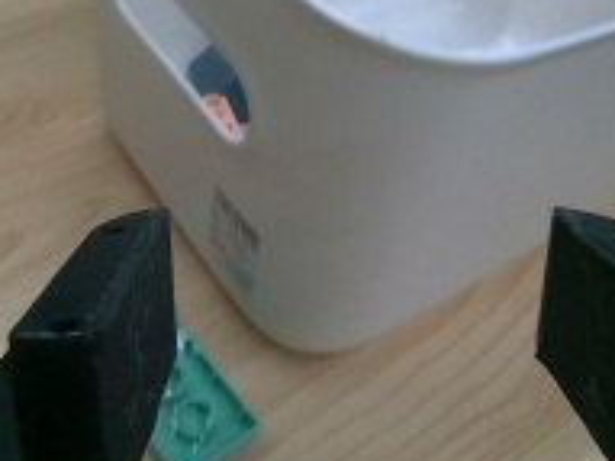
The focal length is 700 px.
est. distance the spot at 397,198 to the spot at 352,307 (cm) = 6
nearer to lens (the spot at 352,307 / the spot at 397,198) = spot at 397,198
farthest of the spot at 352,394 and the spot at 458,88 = spot at 352,394
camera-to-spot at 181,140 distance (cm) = 23
